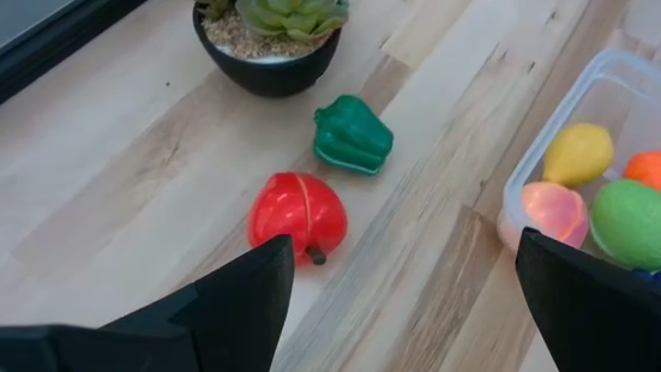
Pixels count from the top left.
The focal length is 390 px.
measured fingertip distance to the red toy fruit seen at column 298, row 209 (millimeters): 122
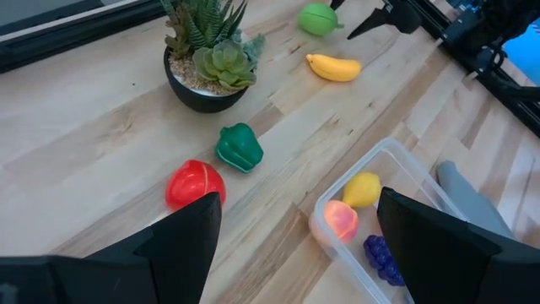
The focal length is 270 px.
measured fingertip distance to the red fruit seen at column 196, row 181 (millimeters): 176
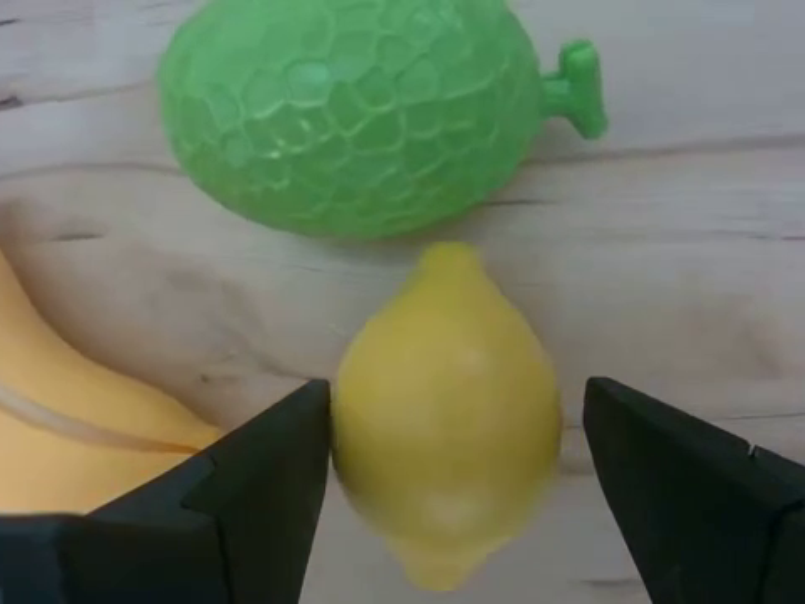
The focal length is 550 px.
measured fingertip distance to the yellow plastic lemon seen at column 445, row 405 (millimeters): 20
